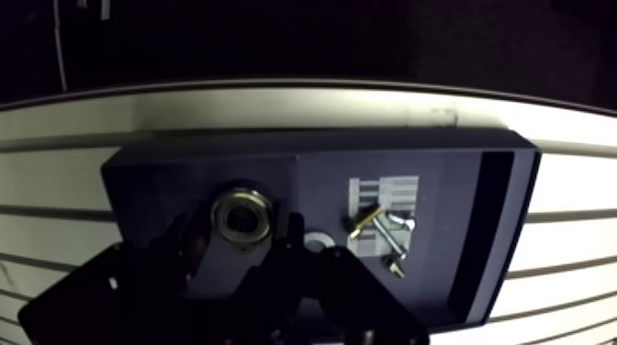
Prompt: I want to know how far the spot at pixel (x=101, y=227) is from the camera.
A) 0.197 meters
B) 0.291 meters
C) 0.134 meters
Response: A

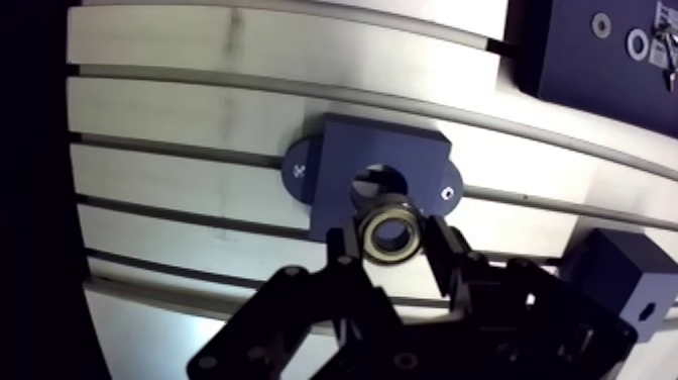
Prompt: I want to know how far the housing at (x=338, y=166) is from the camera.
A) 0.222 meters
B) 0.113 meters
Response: A

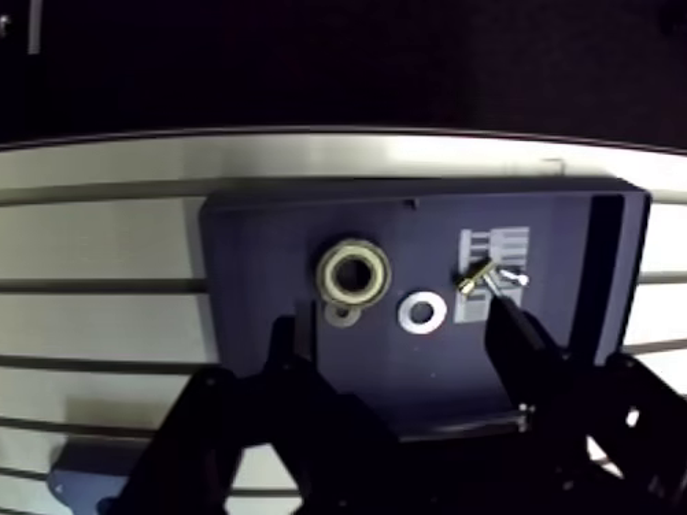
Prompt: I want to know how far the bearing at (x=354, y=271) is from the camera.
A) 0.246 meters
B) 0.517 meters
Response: A

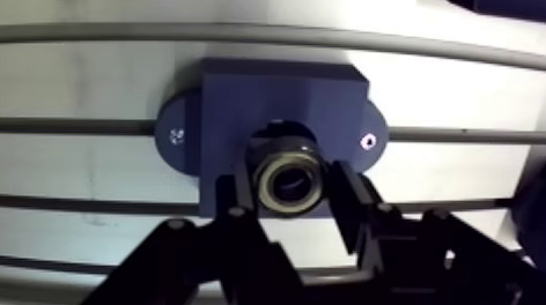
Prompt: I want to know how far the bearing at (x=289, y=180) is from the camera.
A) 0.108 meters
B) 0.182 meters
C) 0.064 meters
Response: B

